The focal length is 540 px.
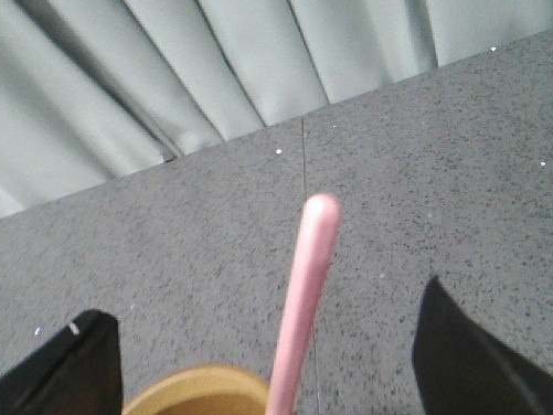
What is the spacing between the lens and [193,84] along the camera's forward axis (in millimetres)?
535

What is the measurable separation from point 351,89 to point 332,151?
0.282 ft

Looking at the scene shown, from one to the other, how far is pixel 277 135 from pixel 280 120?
0.022 meters

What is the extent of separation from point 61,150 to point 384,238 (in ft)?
1.248

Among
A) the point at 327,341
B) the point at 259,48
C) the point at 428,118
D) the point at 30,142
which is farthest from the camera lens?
the point at 30,142

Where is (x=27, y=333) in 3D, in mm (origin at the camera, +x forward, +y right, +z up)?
(478, -221, -112)

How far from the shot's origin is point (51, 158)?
0.598m

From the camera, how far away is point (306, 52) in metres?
0.516

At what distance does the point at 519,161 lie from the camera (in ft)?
1.321

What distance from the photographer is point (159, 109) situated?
55.0cm

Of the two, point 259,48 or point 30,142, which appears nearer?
point 259,48

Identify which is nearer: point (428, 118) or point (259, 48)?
point (428, 118)

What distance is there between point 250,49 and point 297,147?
0.103m

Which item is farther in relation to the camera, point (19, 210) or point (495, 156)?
point (19, 210)

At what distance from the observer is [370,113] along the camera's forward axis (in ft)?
1.697

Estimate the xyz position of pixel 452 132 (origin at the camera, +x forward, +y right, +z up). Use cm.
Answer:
(45.3, 14.3, 6.1)

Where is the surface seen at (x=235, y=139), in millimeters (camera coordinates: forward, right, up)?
(577, -44, 73)

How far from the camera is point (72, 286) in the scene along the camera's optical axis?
1.649ft

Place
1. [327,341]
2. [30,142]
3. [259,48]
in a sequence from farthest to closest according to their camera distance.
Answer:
[30,142], [259,48], [327,341]

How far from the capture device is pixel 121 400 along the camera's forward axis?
11.6 centimetres

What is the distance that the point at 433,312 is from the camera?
4.19 inches

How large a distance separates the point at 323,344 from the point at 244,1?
0.304m

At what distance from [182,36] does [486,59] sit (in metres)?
0.281
